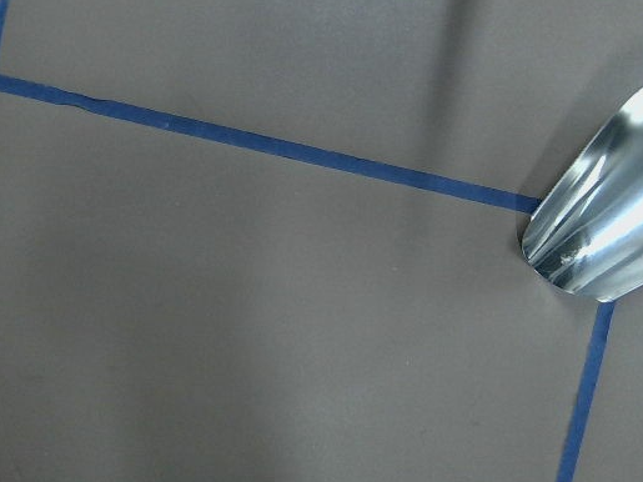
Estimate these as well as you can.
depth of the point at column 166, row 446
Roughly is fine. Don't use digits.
Three hundred fifty-seven millimetres
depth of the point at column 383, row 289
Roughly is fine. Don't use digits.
Three hundred fifty-nine millimetres
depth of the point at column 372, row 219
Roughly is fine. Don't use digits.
Three hundred fifty-seven millimetres
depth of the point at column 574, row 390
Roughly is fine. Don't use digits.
Three hundred sixty-nine millimetres
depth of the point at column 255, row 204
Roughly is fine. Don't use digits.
Three hundred fifty-two millimetres
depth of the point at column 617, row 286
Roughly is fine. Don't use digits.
Three hundred fifty-three millimetres
